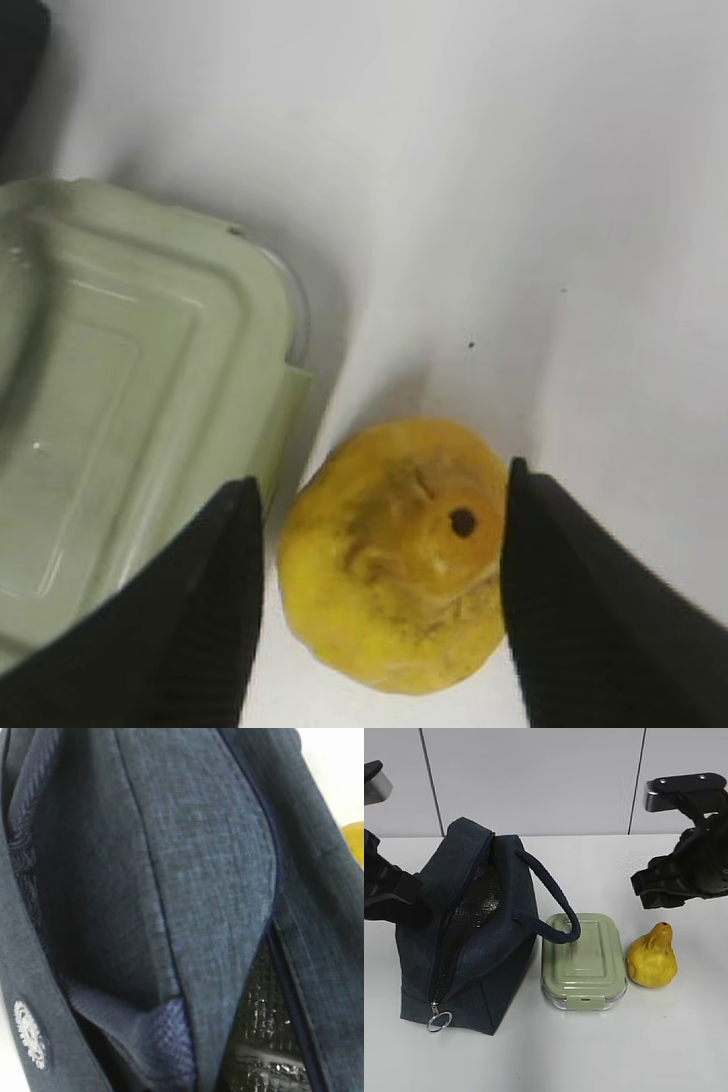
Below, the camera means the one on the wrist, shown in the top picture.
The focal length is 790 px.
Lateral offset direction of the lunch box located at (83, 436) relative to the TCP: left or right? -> My answer: left.
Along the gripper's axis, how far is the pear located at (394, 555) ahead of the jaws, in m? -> Still 0.043 m.
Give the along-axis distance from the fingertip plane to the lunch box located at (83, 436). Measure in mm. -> The lunch box located at (83, 436) is 83 mm ahead.
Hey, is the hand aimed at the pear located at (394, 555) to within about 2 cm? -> No
